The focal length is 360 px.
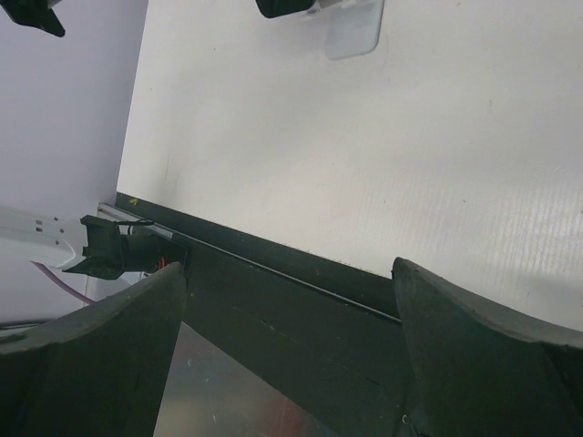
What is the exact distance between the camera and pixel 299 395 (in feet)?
1.300

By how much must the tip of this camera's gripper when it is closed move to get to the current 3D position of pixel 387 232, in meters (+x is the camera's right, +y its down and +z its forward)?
(0.094, -0.009, 0.196)

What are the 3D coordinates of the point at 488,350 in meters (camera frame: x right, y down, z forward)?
(0.042, 0.028, 0.076)

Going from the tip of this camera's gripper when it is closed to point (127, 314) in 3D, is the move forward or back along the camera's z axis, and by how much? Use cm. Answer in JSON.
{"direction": "back", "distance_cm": 5.4}

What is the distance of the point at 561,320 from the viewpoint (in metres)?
0.251

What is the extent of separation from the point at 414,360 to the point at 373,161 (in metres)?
0.265

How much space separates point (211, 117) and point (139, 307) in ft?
1.637

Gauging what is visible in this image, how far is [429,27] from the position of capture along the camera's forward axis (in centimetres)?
33.2

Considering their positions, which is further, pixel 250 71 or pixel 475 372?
pixel 250 71

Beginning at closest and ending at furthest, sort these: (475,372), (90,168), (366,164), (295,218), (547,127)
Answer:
(475,372) < (547,127) < (366,164) < (295,218) < (90,168)

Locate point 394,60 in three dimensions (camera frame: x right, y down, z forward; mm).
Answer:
(103, -163, 354)

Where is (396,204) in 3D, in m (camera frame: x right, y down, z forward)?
(0.100, -0.018, 0.341)

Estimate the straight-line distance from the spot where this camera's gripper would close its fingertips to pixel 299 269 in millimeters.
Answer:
275

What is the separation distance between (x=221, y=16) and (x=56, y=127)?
0.428 m

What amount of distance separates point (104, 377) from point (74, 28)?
83.8 cm

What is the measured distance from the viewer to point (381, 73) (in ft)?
1.191

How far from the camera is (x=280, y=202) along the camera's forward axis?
44.4 cm

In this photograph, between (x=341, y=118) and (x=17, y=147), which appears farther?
(x=17, y=147)

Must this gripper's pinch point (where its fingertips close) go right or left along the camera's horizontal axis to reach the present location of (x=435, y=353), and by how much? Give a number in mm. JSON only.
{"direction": "right", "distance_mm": 44}

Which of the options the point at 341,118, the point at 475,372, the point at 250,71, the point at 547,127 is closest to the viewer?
the point at 475,372

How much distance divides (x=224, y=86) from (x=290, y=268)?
0.996 ft

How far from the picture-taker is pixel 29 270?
75.1cm

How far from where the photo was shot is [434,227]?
316mm

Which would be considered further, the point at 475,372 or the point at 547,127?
the point at 547,127

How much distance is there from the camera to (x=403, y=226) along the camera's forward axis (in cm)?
33.6

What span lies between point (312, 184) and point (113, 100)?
59.8 centimetres

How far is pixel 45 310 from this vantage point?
793mm
